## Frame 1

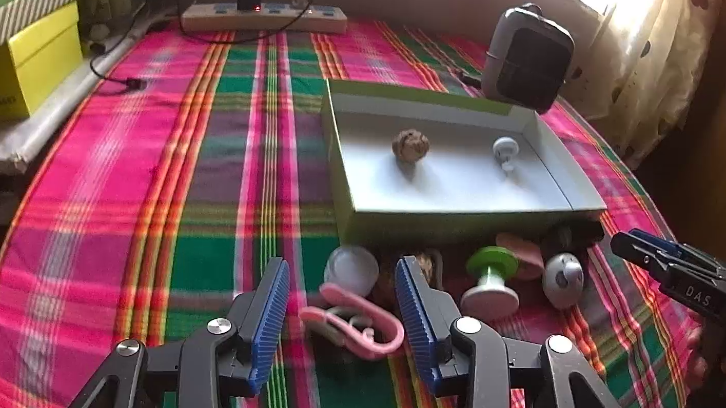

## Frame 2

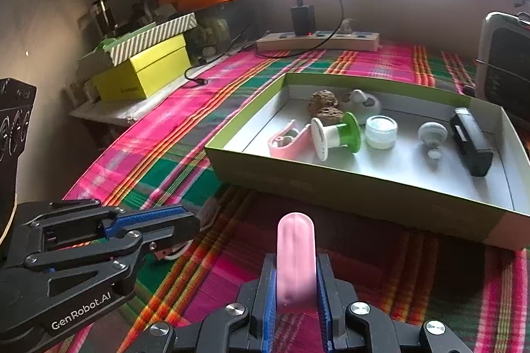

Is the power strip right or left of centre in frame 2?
Right
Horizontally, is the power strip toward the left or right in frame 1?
Left
